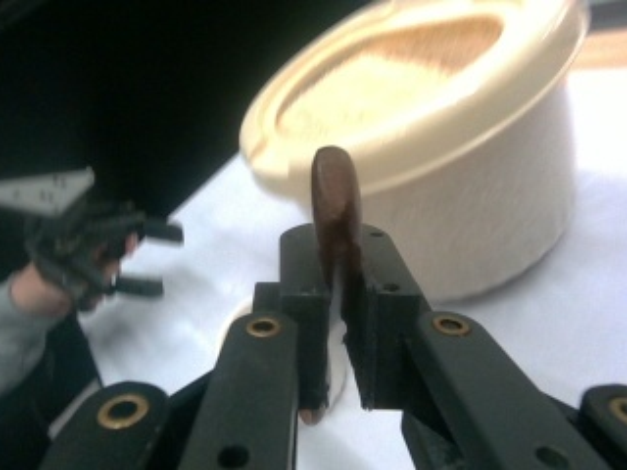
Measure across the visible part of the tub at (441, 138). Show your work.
Physical size ≈ 18.6 cm
Edge pixels: (241, 151), (573, 151)
Apparent size = 573 - 241 = 332 px
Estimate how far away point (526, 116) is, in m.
0.196
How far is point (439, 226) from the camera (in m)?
0.221
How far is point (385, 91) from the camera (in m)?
0.268
